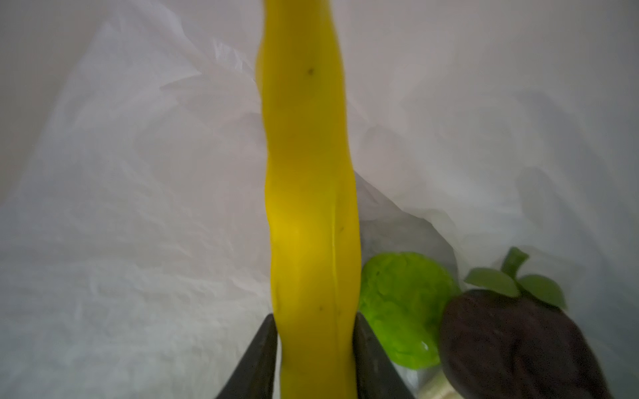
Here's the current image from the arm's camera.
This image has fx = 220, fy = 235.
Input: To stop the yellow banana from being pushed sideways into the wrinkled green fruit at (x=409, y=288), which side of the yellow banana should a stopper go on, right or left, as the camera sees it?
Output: right
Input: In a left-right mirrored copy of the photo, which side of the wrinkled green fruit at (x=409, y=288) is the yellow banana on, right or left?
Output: right
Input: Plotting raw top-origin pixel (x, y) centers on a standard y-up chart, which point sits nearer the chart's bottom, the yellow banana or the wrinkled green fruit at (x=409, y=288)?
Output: the yellow banana
